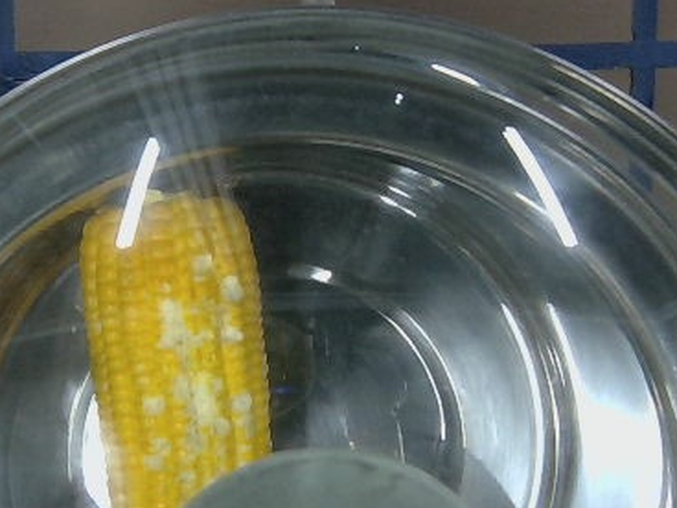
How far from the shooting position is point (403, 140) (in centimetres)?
21.6

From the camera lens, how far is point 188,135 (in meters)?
0.207

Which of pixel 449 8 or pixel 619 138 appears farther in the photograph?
pixel 449 8

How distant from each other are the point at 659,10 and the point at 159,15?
188mm

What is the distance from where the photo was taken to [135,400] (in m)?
0.232

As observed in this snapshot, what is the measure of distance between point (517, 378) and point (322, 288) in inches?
2.79

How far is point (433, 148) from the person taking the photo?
8.55 inches

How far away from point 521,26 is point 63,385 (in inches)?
8.35

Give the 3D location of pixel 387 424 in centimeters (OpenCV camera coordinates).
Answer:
(1.7, 6.0, 30.2)

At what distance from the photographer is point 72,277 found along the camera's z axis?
0.241m

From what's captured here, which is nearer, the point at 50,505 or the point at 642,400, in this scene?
the point at 642,400

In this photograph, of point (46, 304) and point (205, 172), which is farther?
point (46, 304)

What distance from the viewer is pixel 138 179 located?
0.213m

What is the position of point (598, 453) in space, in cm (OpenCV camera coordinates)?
(7.6, 5.9, 25.7)

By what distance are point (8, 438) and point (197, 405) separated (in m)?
0.080

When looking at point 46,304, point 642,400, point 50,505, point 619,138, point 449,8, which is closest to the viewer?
point 619,138

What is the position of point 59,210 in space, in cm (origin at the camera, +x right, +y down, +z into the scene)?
(-6.8, -1.1, 20.4)

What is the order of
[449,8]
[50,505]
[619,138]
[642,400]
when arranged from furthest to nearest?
1. [449,8]
2. [50,505]
3. [642,400]
4. [619,138]

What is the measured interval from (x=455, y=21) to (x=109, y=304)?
6.90 inches

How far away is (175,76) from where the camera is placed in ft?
0.638

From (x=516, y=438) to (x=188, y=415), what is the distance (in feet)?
0.377

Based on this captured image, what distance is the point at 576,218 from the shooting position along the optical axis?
21.7 centimetres

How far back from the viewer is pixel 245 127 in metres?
0.211
